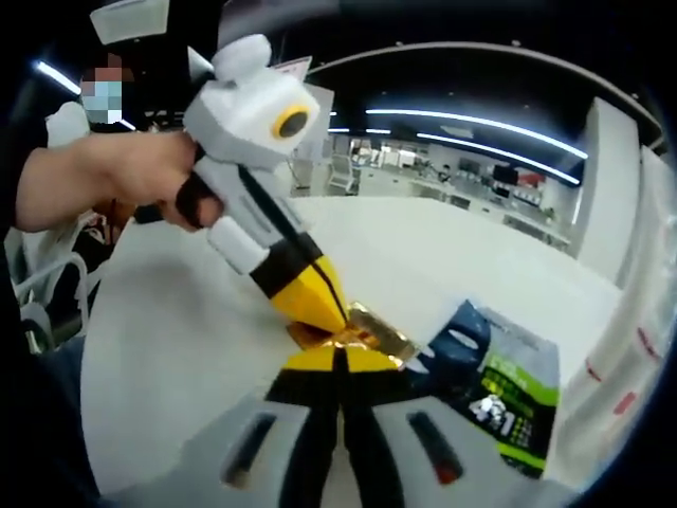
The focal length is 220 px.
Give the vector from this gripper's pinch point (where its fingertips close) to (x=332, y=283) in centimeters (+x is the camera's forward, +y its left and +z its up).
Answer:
(1.3, 1.5, 3.5)

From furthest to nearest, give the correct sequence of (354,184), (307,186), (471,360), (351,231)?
1. (307,186)
2. (354,184)
3. (351,231)
4. (471,360)

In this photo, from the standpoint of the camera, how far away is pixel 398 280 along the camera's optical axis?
226 millimetres

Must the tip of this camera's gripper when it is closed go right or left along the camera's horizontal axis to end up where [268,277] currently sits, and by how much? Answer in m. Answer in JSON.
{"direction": "left", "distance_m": 0.051}

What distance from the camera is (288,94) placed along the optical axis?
9.9 centimetres

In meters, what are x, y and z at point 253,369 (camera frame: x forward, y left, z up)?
(0.107, 0.048, -0.068)

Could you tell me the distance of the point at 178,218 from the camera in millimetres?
125

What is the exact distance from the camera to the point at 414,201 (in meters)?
0.794

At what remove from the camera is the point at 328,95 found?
4.025 meters

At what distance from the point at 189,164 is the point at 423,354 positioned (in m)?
0.188

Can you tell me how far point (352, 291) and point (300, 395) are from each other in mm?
132

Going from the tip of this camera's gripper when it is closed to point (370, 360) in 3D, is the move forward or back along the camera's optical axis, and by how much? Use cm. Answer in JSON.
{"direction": "back", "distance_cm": 3.3}

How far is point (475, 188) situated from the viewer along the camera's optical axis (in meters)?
4.131

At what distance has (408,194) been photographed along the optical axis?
2561 millimetres

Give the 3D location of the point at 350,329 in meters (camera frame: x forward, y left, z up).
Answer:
(0.147, -0.009, -0.054)

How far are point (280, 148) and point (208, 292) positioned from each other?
0.420 feet

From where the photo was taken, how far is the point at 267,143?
123 millimetres

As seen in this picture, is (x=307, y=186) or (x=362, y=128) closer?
(x=307, y=186)

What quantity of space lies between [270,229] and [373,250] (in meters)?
0.191

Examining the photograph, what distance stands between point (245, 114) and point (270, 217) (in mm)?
65

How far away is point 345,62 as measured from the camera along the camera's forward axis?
288.5 centimetres

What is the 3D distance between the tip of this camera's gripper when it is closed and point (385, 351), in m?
0.022

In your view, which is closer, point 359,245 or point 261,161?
point 261,161

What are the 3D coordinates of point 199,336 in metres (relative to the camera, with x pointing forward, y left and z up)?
(0.119, 0.092, -0.056)

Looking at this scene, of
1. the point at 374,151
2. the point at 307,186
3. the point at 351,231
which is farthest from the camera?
the point at 374,151

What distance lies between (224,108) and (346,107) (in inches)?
228.57

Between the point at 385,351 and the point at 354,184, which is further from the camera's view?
the point at 354,184
